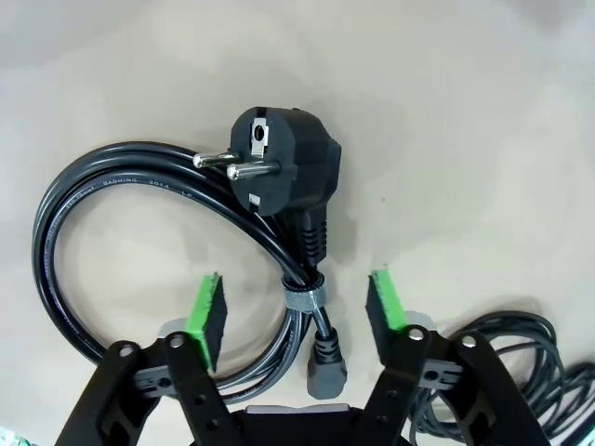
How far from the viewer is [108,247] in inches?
5.79

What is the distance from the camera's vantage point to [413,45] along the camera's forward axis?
0.120 metres

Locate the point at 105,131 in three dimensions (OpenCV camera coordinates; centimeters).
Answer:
(-8.2, -4.2, 12.5)

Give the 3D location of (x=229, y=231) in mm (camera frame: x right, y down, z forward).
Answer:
(-31, 2, 149)

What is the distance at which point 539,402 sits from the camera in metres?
0.240

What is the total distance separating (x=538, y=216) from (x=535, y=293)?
61mm

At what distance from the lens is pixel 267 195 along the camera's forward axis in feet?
0.365

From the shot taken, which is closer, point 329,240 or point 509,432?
point 509,432

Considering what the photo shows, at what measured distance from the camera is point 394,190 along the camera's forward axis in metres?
0.147

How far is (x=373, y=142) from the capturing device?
137 mm

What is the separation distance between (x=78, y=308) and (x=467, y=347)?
7.60 inches

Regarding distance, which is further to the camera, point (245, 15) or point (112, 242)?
point (112, 242)

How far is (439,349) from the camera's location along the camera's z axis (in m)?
0.100

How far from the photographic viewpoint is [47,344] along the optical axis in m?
0.172

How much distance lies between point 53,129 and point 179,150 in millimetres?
65

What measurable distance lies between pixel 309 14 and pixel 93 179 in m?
0.112

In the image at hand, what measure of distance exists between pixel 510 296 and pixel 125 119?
235 millimetres

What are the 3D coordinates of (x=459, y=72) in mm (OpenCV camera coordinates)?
(71, -68, 125)

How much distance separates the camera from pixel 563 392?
0.233 m

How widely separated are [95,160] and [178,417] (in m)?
0.186

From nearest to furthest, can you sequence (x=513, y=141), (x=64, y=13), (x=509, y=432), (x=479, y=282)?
1. (x=509, y=432)
2. (x=64, y=13)
3. (x=513, y=141)
4. (x=479, y=282)

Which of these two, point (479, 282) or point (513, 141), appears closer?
point (513, 141)

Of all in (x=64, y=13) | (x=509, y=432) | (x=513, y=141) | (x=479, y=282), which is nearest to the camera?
(x=509, y=432)
